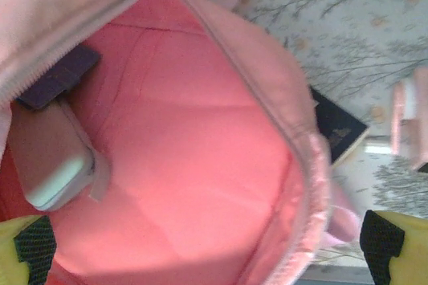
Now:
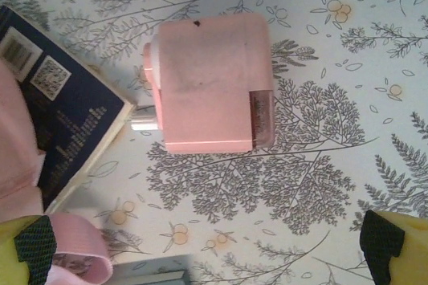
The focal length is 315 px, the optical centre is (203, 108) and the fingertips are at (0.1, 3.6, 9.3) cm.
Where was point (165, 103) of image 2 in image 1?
[423, 123]
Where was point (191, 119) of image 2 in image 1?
out of view
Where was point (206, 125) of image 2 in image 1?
out of view
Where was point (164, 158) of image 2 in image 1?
[390, 179]
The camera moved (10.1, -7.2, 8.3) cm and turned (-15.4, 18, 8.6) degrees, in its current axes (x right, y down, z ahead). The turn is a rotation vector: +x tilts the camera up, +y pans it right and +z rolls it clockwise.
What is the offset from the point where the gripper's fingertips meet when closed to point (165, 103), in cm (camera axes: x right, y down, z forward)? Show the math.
Same point in image 1: (423, 123)
Lens distortion: small
With the camera's turn undone = (423, 123) rotated by (15.4, -18, -8.6) degrees = (297, 18)
Shift in x = 297 - 165 = 132 px
Pixels from centre = 297 - 203 = 94 px
Depth = (focal length * move right - pixels from centre * move ahead) / shift = (315 * 10.1 - 94 * 8.3) / 132 = (3181.5 - 780.2) / 132 = 2401.3 / 132 = 18.2 cm
Right of the camera = (x - centre x) * depth / focal length = (165 - 203) * 18.2 / 315 = -2.2 cm
Down from the camera = (y - centre y) * depth / focal length = (103 - 108) * 18.2 / 315 = -0.3 cm
Offset = (right, down, depth) - fingertips = (-2.2, -0.3, 18.2) - (0.1, 3.6, 9.3) = (-2.3, -3.9, 8.9) cm
Between the fingers? no
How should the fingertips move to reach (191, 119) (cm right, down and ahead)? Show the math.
Same point in image 1: out of view, so can't triangulate
Depth ~ 17.3 cm
Right of the camera = (x - centre x) * depth / focal length = (191 - 203) * 17.3 / 315 = -0.7 cm
Down from the camera = (y - centre y) * depth / focal length = (119 - 108) * 17.3 / 315 = 0.6 cm
Offset = (right, down, depth) - fingertips = (-0.7, 0.6, 17.3) - (0.1, 3.6, 9.3) = (-0.8, -3.0, 8.0) cm
Between the fingers? no
